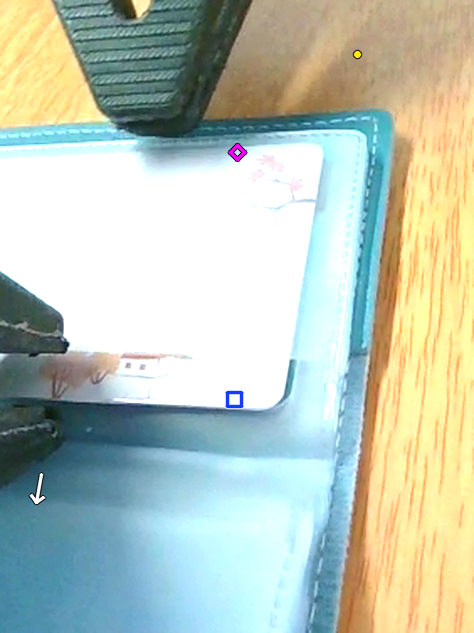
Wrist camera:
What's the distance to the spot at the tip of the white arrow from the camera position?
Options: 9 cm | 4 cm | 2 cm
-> 9 cm
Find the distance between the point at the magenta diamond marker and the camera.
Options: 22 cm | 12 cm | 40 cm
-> 12 cm
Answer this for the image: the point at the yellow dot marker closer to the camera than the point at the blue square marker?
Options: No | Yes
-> No
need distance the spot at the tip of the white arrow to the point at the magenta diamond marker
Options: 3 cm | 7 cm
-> 7 cm
